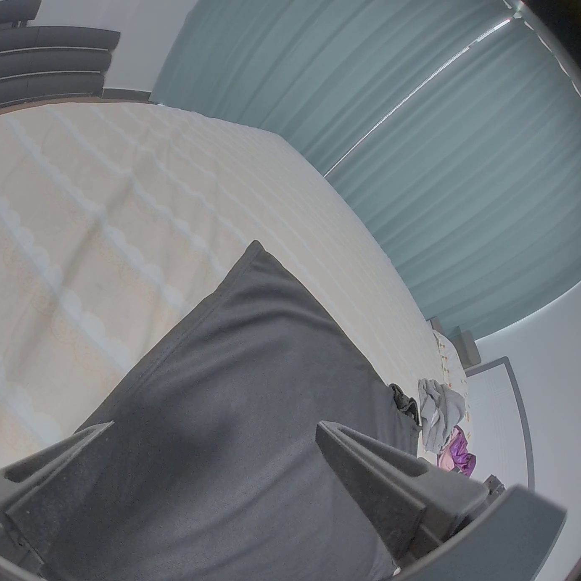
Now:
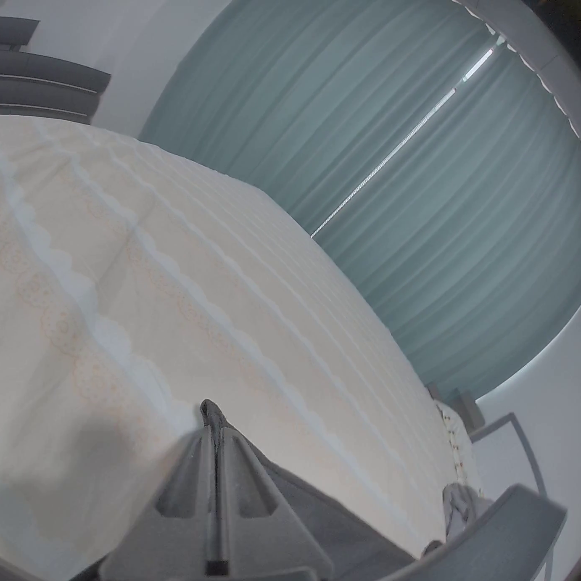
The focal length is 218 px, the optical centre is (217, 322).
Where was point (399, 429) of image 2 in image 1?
[371, 309]
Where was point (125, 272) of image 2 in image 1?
[222, 202]
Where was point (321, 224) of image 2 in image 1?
[333, 165]
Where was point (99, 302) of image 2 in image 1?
[218, 212]
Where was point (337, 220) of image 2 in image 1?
[348, 161]
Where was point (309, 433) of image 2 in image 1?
[300, 271]
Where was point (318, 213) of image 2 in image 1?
[331, 155]
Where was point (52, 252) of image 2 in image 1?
[195, 193]
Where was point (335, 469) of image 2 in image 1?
[314, 290]
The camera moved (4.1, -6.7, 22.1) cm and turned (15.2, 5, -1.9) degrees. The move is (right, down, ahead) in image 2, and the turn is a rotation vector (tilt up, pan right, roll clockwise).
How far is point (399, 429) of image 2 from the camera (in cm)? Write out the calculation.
Same point in image 1: (371, 309)
Lens distortion: too large to triangulate
Depth by eye ≈ 26.5 cm
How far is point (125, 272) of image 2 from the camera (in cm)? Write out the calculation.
Same point in image 1: (222, 202)
Lens distortion: too large to triangulate
Depth by eye ≈ 12.9 cm
